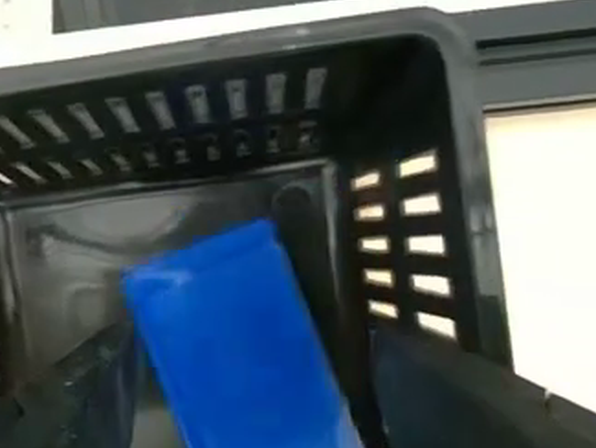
Checking: how far is the blue rectangular block at 246,379 from my camera right now? [cm] Use a full sentence.
Looking through the camera, the blue rectangular block at 246,379 is about 11 centimetres away.

Looking at this photo, what's the depth of the spot at pixel 154,281? [cm] Use a full sentence.
The spot at pixel 154,281 appears at a camera distance of 12 centimetres.

Tell which is farther away: the spot at pixel 488,68 or the spot at pixel 296,96. Use a full sentence.
For the spot at pixel 488,68 versus the spot at pixel 296,96, the deeper object is the spot at pixel 488,68.

i need the depth for the spot at pixel 158,415
[cm] Use a full sentence.
The distance between the camera and the spot at pixel 158,415 comes out to 14 centimetres.

Is the camera closer to the spot at pixel 15,309 than to the spot at pixel 197,432?
No

How far does the spot at pixel 33,155 lie from the point of view of this shot? [cm] Use a full sentence.
The depth of the spot at pixel 33,155 is 11 centimetres.

